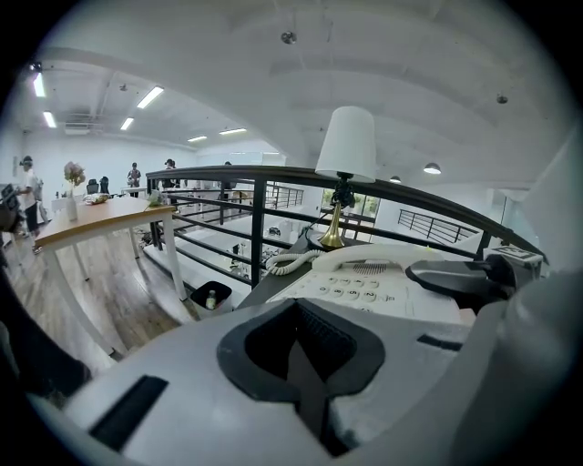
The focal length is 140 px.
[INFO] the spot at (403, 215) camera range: 224.2 inches.
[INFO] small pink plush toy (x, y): Not visible.
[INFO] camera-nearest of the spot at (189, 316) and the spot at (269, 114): The spot at (189, 316).
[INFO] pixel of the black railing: (258, 218)
